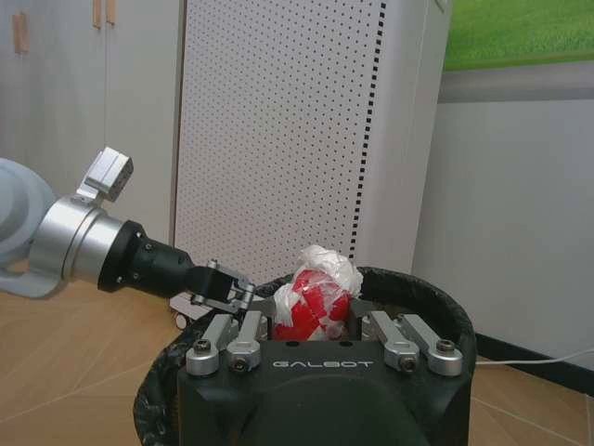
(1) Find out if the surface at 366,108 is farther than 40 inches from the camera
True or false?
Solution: False
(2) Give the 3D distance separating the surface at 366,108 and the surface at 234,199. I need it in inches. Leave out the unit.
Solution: 14.1
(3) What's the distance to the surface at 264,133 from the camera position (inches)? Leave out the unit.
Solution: 29.4
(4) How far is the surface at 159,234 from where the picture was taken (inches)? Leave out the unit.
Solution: 42.0
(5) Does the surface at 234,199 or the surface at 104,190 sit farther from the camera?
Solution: surface at 234,199
